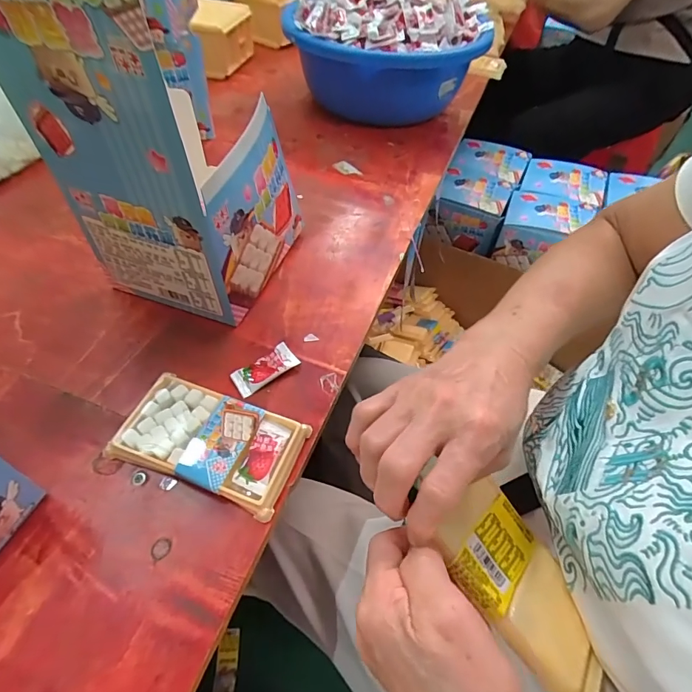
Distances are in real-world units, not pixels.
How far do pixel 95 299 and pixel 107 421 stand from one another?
144mm

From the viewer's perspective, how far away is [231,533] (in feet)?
0.96

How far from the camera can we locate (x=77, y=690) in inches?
9.35

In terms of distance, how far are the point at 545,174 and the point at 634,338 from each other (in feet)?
2.75

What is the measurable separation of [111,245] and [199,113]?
0.32m

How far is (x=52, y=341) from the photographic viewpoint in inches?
15.19

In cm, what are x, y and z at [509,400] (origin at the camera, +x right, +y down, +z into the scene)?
(9.3, 3.1, 24.0)

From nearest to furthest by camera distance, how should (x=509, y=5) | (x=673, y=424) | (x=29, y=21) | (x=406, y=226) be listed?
(x=673, y=424), (x=29, y=21), (x=406, y=226), (x=509, y=5)

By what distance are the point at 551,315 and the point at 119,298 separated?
39.3 cm

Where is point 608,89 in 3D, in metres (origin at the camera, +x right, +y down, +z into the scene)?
(0.660, -0.647, 1.064)

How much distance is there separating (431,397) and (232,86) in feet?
2.42

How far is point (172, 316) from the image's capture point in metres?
0.41

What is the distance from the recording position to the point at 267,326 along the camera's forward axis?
0.41 metres

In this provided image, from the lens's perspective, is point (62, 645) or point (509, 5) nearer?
point (62, 645)

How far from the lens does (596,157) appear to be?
1383 mm

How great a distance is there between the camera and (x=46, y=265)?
0.44m

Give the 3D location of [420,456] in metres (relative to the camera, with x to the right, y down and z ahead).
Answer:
(0.038, 0.056, 0.215)

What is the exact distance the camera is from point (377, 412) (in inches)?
9.96

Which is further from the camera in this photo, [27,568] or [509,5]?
[509,5]

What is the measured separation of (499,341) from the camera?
0.928 ft

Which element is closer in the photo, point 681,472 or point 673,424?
point 681,472

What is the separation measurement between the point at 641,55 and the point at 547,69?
0.22 m

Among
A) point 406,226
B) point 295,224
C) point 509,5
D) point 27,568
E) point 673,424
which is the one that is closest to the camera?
point 673,424
